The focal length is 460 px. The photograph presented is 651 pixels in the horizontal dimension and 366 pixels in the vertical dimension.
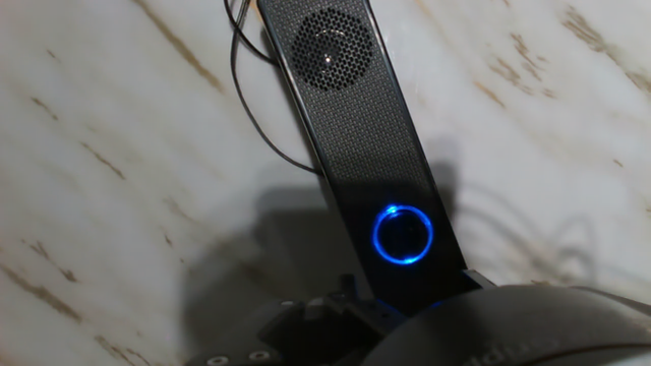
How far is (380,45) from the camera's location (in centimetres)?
26.1

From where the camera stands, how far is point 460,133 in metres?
0.33

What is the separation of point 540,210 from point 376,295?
13.7 centimetres

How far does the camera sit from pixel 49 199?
34.1cm

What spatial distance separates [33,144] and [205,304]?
0.16 meters

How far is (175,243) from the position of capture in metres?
0.34

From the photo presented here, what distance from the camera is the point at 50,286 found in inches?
13.73

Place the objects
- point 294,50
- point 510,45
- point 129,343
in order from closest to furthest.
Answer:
1. point 294,50
2. point 510,45
3. point 129,343

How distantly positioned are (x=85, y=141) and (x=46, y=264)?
91mm

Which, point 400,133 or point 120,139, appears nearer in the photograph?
point 400,133

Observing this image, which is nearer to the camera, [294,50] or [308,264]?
[294,50]

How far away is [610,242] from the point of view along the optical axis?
33.4 centimetres

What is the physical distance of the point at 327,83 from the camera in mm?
267

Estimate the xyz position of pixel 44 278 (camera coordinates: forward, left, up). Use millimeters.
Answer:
(348, 191, -64)

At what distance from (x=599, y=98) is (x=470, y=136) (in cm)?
8.9

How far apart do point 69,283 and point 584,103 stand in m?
0.37

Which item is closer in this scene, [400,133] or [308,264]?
[400,133]

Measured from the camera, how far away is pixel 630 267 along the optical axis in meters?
0.34

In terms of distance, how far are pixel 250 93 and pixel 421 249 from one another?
152mm

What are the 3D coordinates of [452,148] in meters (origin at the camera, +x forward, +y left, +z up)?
(0.330, -0.090, 0.025)

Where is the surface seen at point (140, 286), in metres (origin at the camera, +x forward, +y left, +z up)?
(0.347, 0.124, -0.070)

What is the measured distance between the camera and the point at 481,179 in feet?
1.09

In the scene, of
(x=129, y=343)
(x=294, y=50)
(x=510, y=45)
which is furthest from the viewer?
(x=129, y=343)
